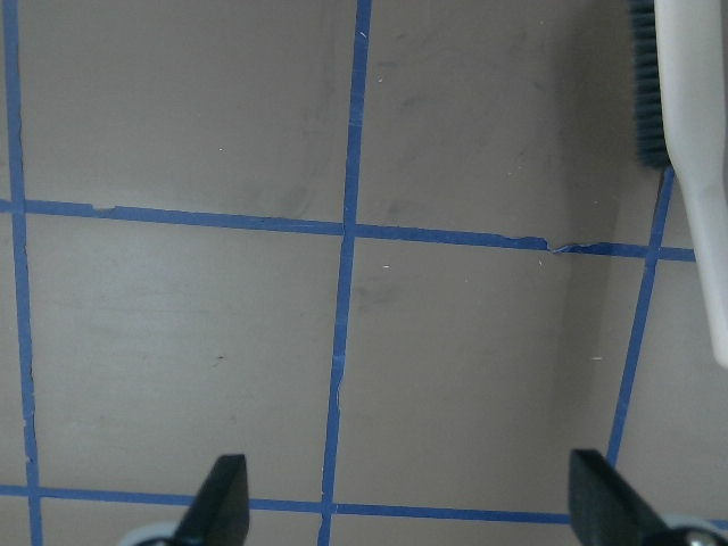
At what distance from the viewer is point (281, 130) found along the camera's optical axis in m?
0.383

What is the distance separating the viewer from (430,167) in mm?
392

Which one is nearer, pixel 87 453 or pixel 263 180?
pixel 263 180

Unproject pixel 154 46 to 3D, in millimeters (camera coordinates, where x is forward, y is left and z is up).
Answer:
(368, 152, 157)

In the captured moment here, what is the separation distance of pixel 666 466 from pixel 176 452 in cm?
41.7

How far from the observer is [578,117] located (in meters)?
0.387

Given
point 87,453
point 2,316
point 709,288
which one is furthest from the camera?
point 87,453

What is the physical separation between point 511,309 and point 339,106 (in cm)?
20.5

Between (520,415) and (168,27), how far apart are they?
0.400m

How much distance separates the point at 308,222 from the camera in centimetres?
39.8

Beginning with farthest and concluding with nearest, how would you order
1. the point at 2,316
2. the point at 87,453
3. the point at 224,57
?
the point at 87,453, the point at 2,316, the point at 224,57

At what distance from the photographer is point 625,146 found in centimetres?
39.3

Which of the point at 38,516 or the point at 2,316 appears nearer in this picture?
the point at 2,316

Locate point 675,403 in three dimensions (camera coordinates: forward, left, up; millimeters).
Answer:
(440, -255, -112)

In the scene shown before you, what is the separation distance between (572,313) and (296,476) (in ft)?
0.870

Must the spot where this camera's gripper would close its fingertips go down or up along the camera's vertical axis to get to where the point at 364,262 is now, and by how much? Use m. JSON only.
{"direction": "up", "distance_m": 0.066}

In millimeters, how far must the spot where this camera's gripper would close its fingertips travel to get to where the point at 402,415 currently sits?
282

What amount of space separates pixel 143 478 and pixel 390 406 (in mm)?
216

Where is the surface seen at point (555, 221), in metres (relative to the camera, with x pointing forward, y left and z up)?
(0.404, -0.142, 0.037)

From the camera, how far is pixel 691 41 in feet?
1.072

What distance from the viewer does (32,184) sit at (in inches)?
15.20

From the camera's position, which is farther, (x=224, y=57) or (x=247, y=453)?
(x=247, y=453)

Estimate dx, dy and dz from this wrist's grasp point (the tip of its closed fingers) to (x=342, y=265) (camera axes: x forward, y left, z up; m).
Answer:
(0.247, 0.032, 0.063)

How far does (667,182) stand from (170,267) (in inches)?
15.14

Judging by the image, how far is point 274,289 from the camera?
0.408m

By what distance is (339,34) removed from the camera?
1.214 feet

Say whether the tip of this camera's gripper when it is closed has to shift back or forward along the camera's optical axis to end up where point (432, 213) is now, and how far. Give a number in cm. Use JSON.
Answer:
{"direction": "forward", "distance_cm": 24.0}
